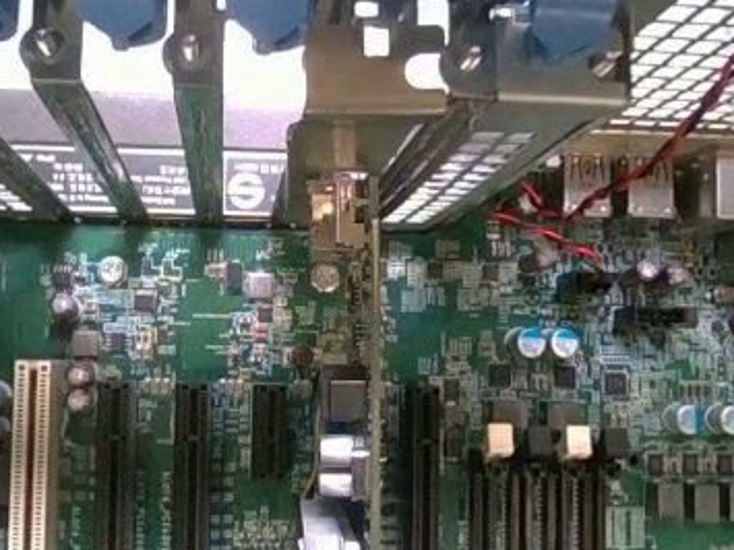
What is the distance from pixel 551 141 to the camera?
0.481 feet

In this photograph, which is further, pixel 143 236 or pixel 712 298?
pixel 712 298

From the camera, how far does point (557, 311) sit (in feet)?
0.78

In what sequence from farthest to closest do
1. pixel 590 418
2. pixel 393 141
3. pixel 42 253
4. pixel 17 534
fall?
pixel 590 418 → pixel 42 253 → pixel 17 534 → pixel 393 141

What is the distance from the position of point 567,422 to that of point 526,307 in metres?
0.03

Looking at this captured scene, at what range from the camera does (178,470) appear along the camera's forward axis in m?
0.21

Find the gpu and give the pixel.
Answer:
(335,453)

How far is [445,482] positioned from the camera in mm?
226

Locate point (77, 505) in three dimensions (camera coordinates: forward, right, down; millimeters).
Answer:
(207, -77, 61)

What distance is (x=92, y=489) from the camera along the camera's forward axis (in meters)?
0.21

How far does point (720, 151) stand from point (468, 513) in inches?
4.54

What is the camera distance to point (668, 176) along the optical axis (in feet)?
0.76

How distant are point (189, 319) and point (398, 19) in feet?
0.40

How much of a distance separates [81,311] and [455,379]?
4.14 inches

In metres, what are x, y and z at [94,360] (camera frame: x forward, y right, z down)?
(0.214, -0.074, 0.023)

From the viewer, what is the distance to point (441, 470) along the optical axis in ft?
0.74

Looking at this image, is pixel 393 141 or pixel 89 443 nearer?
pixel 393 141

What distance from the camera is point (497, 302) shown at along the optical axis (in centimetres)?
23.6
